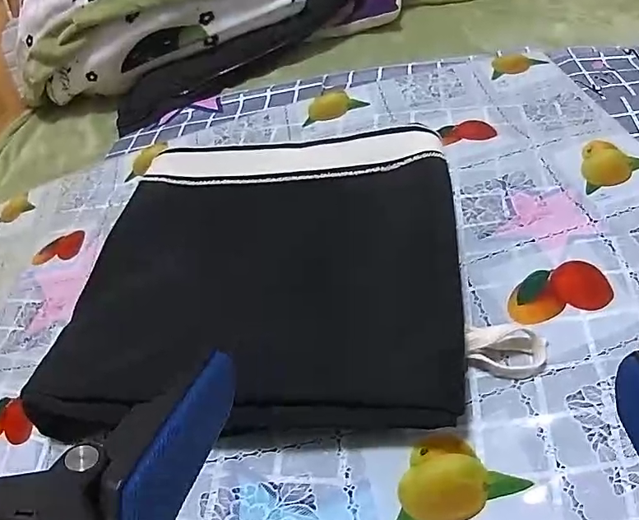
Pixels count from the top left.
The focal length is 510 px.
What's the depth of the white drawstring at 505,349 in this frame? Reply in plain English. The distance between the lens and the white drawstring at 505,349 is 32.8 cm.
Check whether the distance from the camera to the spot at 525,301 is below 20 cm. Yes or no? no
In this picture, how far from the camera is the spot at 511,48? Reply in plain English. The spot at 511,48 lies at roughly 66.4 cm from the camera.
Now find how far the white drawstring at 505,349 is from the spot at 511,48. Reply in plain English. As the crow flies, the spot at 511,48 to the white drawstring at 505,349 is 52.5 cm.
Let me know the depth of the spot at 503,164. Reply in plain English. The distance between the lens and the spot at 503,164 is 47.4 cm.
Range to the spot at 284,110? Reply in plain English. Relative to the camera, the spot at 284,110 sits at a depth of 63.8 cm.
